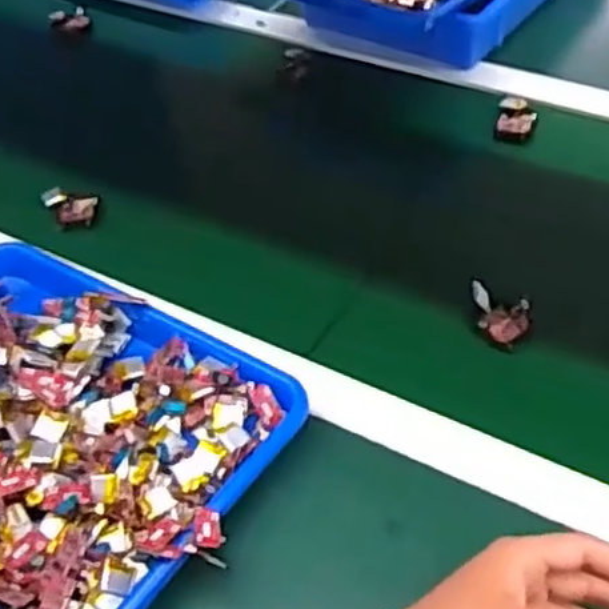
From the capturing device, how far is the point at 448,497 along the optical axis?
23.22 inches

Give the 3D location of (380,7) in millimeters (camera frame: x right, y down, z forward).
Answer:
(70, -269, 814)

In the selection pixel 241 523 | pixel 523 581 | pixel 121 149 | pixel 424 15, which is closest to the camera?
pixel 523 581

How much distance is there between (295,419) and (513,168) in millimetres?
372

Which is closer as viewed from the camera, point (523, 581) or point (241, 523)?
point (523, 581)

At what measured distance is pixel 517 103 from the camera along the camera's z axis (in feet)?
2.734

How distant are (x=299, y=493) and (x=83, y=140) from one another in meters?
0.566

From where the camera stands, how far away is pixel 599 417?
1.919ft

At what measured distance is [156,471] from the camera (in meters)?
0.564

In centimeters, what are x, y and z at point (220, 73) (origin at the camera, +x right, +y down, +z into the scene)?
(-10.3, -28.4, 110.9)

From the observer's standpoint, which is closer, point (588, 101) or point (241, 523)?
point (241, 523)

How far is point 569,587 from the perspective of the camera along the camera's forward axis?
1.486 ft

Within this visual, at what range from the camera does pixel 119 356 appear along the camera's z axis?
0.662m

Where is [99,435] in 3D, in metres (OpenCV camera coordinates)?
(-0.140, 0.090, 0.593)

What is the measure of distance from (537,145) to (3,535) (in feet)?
1.885

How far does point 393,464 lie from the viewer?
58.6cm

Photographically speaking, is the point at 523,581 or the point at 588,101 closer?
the point at 523,581

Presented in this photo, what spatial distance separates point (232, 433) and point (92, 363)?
0.413 feet

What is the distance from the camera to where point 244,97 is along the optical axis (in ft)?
3.634

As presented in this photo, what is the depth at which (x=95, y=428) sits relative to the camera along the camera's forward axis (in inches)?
23.46

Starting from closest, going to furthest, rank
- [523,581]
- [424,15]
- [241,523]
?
[523,581] < [241,523] < [424,15]

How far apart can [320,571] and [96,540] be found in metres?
0.149

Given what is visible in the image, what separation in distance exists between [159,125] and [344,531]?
624mm
